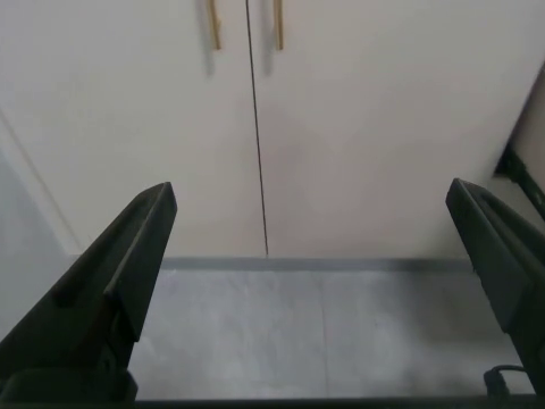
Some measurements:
Q: Distance from camera to the spot at pixel column 39, row 118: does it exceed 100 centimeters?
A: No.
Q: Distance from camera to the spot at pixel column 214, row 335: does it exceed 60 centimeters?
A: Yes.
Q: Distance from camera to the spot at pixel column 324, row 167: does it exceed 100 centimeters?
A: No.
